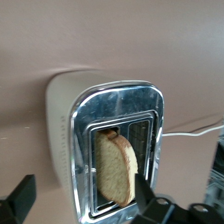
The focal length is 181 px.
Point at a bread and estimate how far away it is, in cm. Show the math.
Location: (115, 170)
Edge pixels: (115, 130), (118, 205)
Apparent size = √((118 - 115)² + (205 - 130)²) = 75 px
Actual size ≈ 10.5 cm
Distance = focal length · actual size / apparent size = 181 · 10.5 / 75 = 25.3 cm
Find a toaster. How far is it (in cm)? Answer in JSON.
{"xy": [58, 122], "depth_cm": 27.3}
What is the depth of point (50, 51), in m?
0.349
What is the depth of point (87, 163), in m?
0.238
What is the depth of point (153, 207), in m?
0.101
